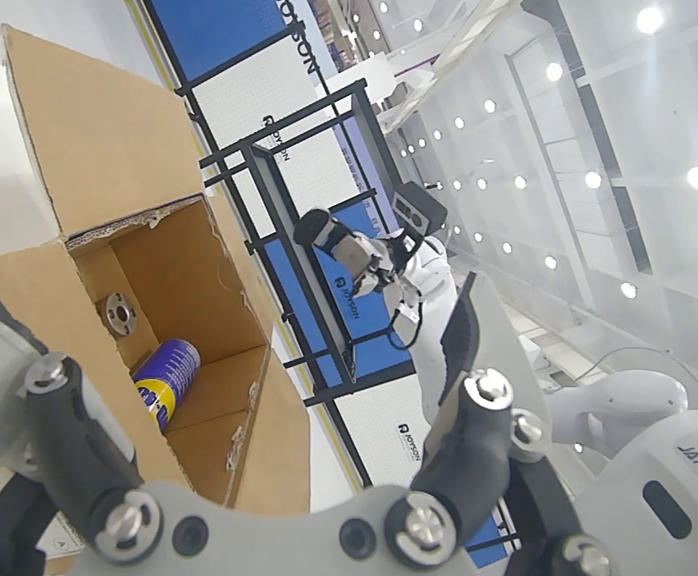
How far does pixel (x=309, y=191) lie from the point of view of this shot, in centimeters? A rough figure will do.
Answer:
About 317 centimeters.
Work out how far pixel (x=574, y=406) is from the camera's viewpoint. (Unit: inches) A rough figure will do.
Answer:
About 26 inches.
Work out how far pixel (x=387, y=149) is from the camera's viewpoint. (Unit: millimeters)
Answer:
About 1029 millimeters.
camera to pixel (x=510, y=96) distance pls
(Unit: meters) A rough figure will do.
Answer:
About 5.19 meters.
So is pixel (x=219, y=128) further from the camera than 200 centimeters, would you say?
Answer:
Yes.
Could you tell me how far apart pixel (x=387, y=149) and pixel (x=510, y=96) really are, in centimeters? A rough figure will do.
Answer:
About 505 centimeters.
